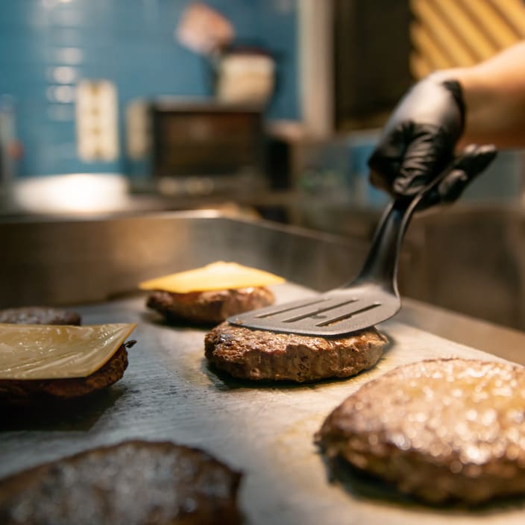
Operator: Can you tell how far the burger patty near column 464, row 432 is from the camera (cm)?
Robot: 36.0 centimetres from the camera.
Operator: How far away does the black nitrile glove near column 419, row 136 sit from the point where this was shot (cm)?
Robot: Approximately 59.4 centimetres.
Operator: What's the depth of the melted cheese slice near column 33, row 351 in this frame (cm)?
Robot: That's 45.4 centimetres.
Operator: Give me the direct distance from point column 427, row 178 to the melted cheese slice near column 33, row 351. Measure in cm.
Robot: Approximately 28.4 centimetres.
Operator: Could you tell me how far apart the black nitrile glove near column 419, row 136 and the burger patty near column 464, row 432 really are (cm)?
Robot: I'd say 28.4 centimetres.
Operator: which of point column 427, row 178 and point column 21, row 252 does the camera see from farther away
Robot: Point column 21, row 252 is farther.
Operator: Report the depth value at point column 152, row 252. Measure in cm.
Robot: The camera is 72.8 centimetres from point column 152, row 252.
